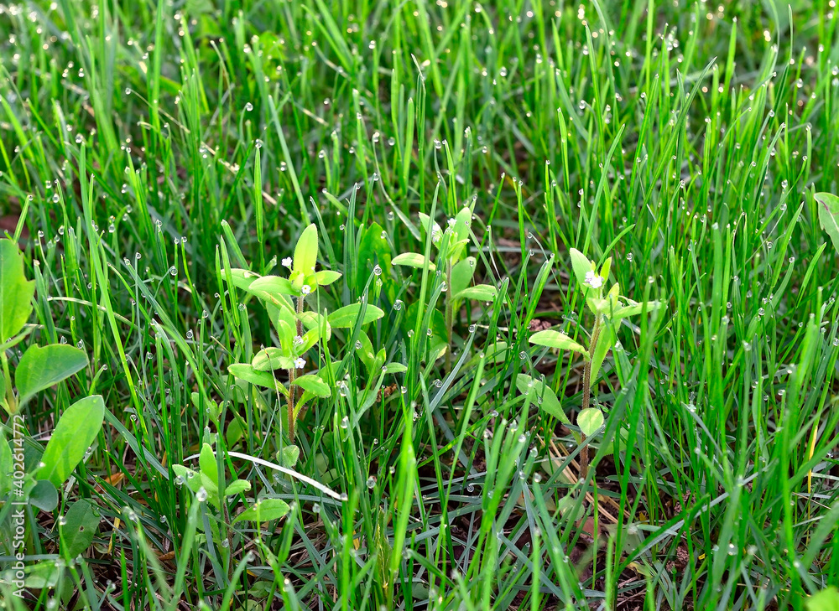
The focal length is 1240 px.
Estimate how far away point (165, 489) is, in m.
0.38
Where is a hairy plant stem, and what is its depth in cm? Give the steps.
Pixel: (588, 392)
Endpoints: (581, 476), (598, 315)
Size in the image = sqrt((598 - 581)^2 + (476 - 315)^2) = 162 px
True size ≈ 5.1 cm
Distance = focal length * true size / size in the image = 1240 * 5.1 / 162 = 39.0 cm
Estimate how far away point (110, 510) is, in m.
0.39
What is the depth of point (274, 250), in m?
0.50
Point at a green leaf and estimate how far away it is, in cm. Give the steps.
Pixel: (71, 439)
Endpoints: (47, 478), (99, 395)
Size in the image = sqrt((99 - 47)^2 + (478 - 395)^2) = 98 px
True size ≈ 2.9 cm
Distance = focal length * true size / size in the image = 1240 * 2.9 / 98 = 36.7 cm
